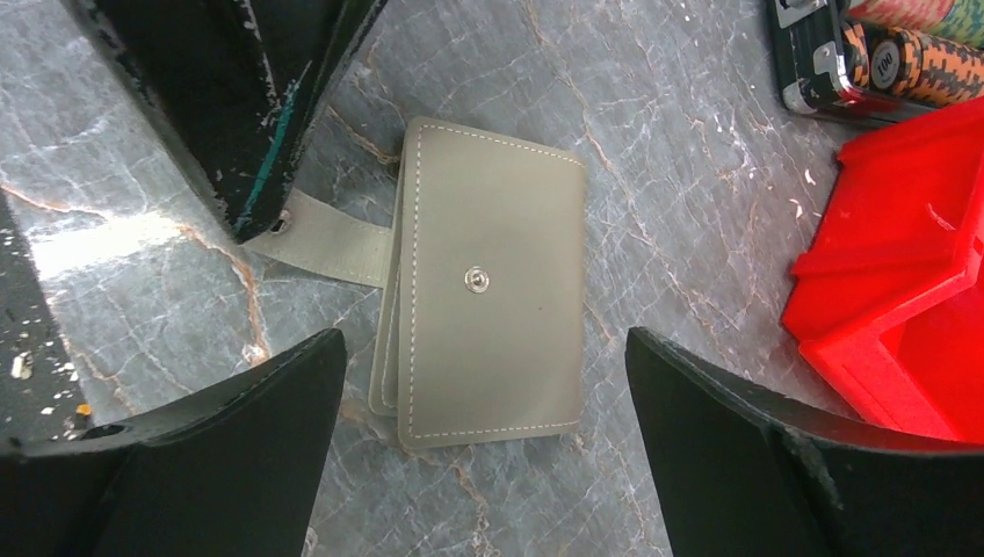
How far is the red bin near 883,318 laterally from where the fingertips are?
Right by 17.0 cm.
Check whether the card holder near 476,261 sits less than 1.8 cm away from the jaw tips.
Nope.
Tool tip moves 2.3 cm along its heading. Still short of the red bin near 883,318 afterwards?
Yep.
